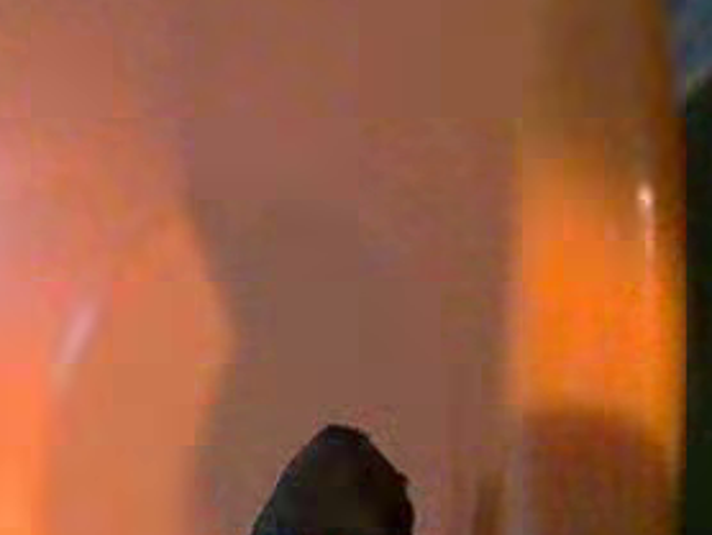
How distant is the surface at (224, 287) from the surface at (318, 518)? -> 10.1 centimeters
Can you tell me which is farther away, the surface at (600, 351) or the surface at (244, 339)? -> the surface at (244, 339)
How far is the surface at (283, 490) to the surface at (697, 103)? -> 30.9 centimeters
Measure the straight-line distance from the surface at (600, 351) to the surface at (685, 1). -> 36.6 centimeters
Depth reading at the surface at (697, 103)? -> 35.4 centimeters
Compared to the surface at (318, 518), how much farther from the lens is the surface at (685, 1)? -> 32.3 centimeters
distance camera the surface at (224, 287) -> 17.0 centimeters
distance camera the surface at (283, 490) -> 8.0 centimeters
